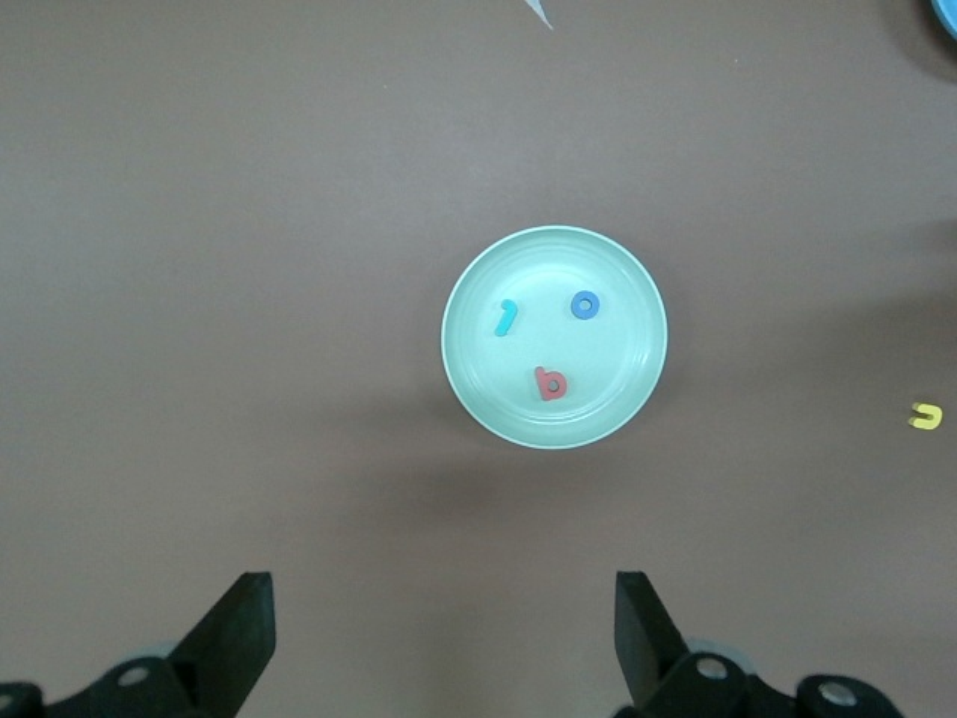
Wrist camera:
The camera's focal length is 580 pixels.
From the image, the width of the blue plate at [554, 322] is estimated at 0.196 meters.
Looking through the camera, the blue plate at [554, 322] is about 0.523 meters away.
